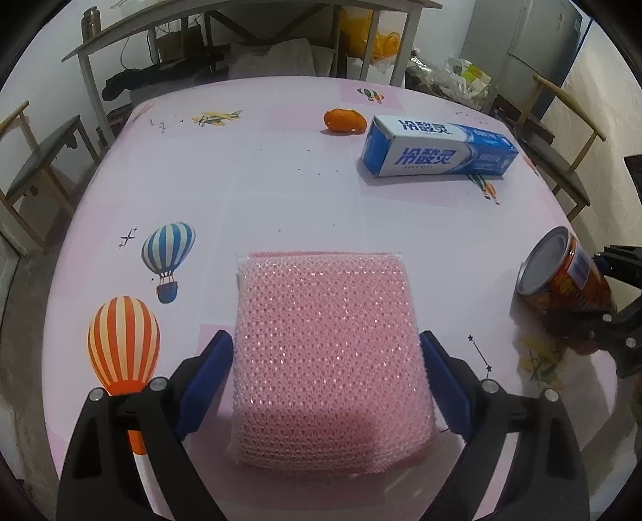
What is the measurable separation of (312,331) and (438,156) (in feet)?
0.61

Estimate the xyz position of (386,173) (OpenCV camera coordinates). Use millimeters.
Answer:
(54, -80, 190)

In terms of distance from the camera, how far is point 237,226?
15.7 centimetres

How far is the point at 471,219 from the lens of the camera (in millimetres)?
185

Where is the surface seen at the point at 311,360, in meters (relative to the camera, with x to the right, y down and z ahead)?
(-0.004, 0.036, 0.094)

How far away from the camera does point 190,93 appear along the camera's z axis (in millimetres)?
303

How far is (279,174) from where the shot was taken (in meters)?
0.19

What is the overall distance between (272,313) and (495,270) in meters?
0.17

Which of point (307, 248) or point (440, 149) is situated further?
point (440, 149)

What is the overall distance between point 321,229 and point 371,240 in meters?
0.03

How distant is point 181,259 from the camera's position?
0.460 ft

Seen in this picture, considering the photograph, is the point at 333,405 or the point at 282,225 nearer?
the point at 333,405

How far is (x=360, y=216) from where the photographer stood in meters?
0.17

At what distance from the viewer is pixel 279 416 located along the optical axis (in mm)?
81

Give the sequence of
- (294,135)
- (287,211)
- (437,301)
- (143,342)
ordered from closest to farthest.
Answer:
1. (143,342)
2. (437,301)
3. (287,211)
4. (294,135)

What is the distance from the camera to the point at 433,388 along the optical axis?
0.09m

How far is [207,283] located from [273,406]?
83 mm
